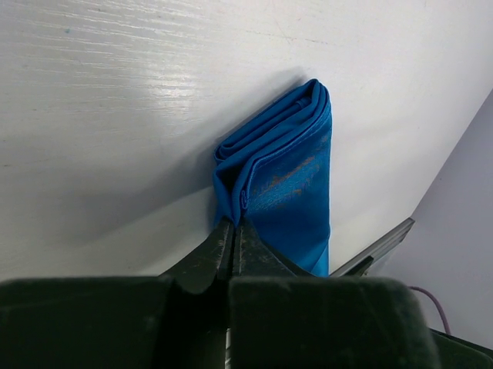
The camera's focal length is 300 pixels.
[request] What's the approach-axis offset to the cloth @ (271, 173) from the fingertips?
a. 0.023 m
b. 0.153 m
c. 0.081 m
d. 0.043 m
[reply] a.
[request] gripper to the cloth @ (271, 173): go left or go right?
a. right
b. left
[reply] a.
